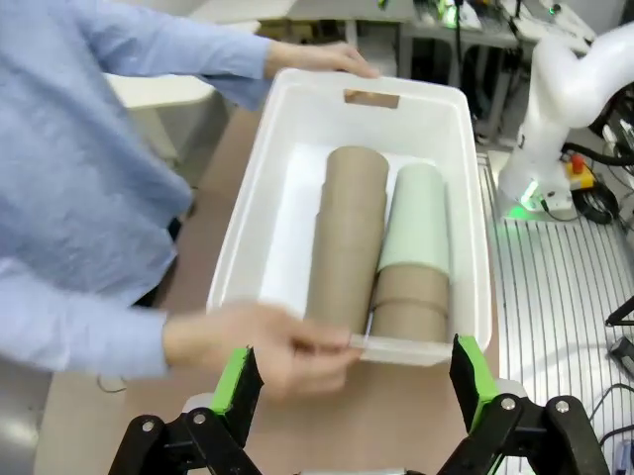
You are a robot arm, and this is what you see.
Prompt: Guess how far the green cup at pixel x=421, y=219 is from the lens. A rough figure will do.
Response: ~38 centimetres.

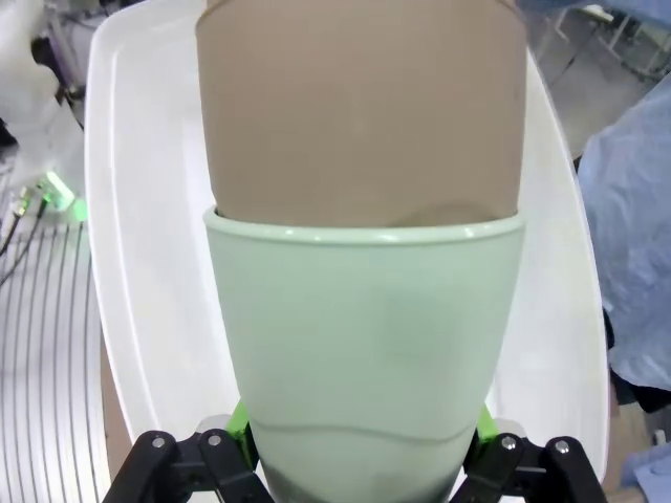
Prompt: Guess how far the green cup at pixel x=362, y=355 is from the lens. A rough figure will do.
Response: ~7 centimetres.

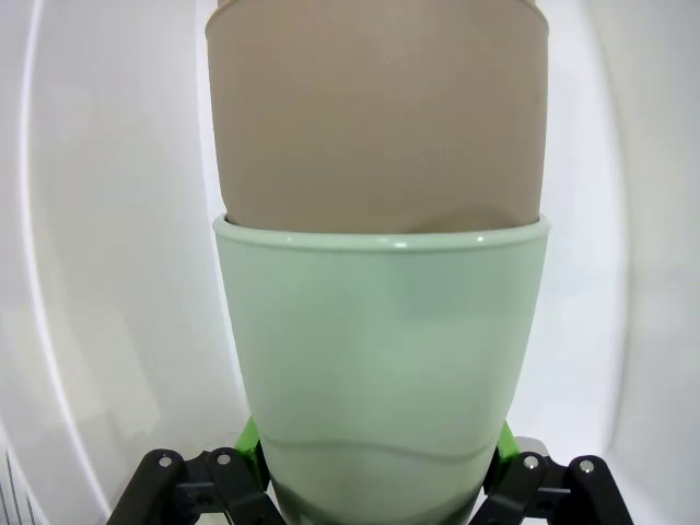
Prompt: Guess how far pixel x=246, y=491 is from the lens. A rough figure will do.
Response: ~8 centimetres.

